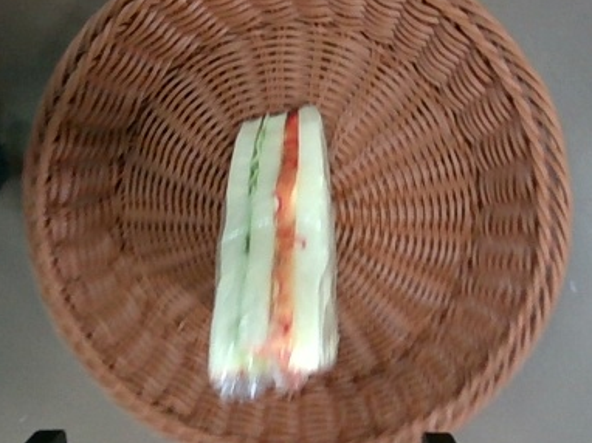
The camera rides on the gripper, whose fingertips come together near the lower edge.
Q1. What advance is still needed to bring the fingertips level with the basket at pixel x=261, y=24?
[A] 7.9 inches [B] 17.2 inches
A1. [A] 7.9 inches

